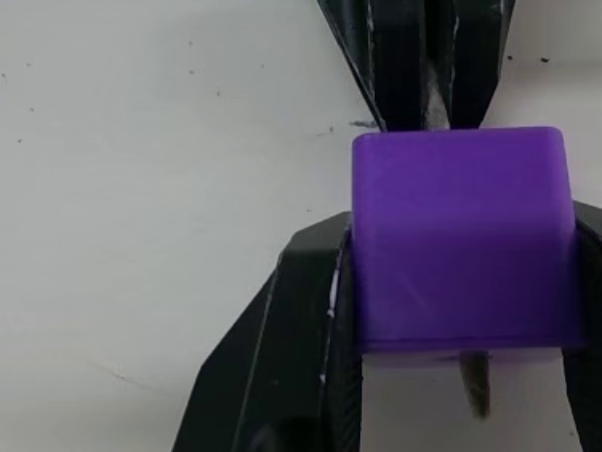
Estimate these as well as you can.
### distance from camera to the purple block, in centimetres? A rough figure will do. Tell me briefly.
About 8 centimetres.

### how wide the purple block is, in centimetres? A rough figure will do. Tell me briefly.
Somewhere near 3 centimetres.

